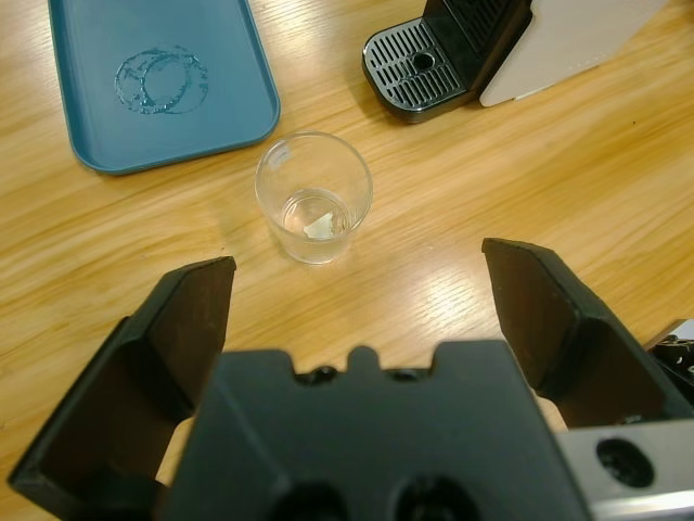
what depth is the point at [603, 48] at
About 11.9in.
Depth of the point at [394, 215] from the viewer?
About 11.4in.
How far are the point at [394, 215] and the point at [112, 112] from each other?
About 10.0in.
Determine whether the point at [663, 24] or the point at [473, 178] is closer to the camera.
The point at [473, 178].
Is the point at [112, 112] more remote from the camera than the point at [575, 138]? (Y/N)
N.
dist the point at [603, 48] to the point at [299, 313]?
About 15.1in.
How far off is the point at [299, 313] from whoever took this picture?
About 10.4in.
